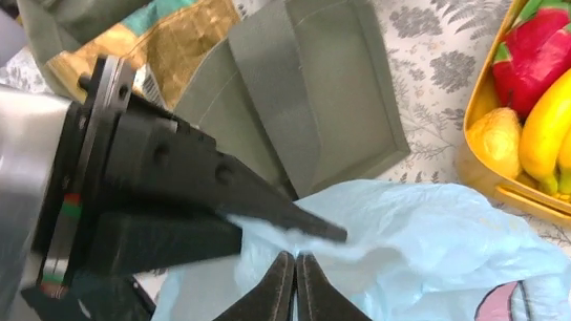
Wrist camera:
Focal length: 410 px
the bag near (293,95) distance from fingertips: 17 cm.
